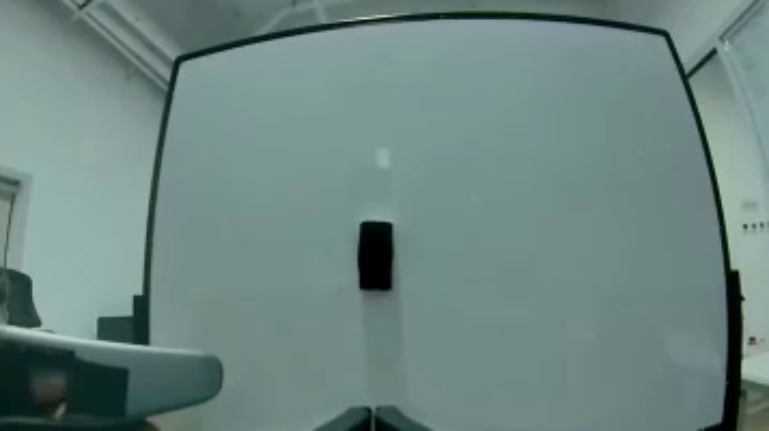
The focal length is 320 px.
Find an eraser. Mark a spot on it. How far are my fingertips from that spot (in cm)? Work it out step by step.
Where the fingertips would meet: pixel (344, 399), depth ≈ 10.7 cm
Eraser: pixel (375, 255), depth ≈ 49.7 cm
Ahead = object depth − fingertip depth = 49.7 − 10.7 = 39.0 cm
Right of the fingertips ≈ 2.4 cm
Down from the fingertips ≈ -3.9 cm
Distance = √(ahead² + right² + down²) = √(39.0² + 2.4² + (-3.9)²) = 39.3 cm
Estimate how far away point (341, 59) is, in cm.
58.9
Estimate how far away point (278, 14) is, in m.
2.323
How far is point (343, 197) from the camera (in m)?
0.547
